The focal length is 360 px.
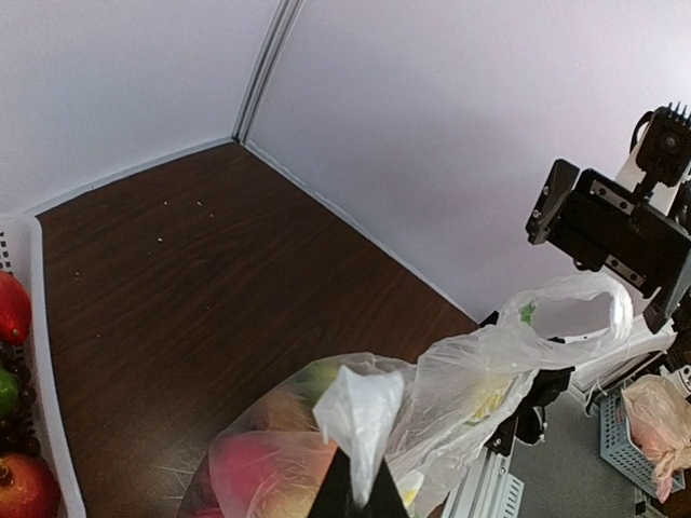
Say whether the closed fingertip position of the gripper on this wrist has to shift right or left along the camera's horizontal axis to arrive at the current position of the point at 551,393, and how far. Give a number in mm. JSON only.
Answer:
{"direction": "right", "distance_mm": 284}

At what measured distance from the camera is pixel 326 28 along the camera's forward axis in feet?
1.986

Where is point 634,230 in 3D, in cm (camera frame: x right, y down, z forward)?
(20.4, -2.9, 21.1)

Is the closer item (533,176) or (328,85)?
(533,176)

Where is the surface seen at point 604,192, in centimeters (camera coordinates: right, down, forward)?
(18.6, -5.8, 22.4)

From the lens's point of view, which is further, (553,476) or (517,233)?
(517,233)

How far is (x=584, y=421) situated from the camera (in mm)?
623

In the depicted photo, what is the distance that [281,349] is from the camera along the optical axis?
1.514 feet

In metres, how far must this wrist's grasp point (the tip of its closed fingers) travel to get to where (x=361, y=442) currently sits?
0.019

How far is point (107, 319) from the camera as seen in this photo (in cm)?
36.8

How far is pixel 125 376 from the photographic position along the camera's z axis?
0.338 m

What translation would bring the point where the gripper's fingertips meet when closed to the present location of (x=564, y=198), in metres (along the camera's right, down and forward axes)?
(0.140, -0.101, 0.121)

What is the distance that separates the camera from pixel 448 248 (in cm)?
70.1

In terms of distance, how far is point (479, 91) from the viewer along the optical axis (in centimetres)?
54.4

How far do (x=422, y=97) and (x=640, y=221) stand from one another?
1.586 feet

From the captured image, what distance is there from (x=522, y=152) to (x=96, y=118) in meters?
0.698

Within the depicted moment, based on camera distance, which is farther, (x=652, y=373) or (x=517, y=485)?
(x=652, y=373)

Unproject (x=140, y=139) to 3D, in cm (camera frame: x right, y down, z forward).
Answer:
(-38.0, -23.2, 54.3)

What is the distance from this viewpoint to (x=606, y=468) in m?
0.551

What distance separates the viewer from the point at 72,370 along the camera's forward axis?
30.7 cm

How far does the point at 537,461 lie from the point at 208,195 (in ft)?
2.391

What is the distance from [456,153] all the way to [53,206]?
0.684 m

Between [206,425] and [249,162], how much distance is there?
546 millimetres

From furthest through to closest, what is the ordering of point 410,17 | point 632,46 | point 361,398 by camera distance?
point 410,17 → point 632,46 → point 361,398

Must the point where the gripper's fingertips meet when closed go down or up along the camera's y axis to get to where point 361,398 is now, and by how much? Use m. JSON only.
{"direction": "up", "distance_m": 0.021}

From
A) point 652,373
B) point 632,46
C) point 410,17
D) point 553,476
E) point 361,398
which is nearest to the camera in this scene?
point 361,398

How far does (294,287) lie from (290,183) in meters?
0.281
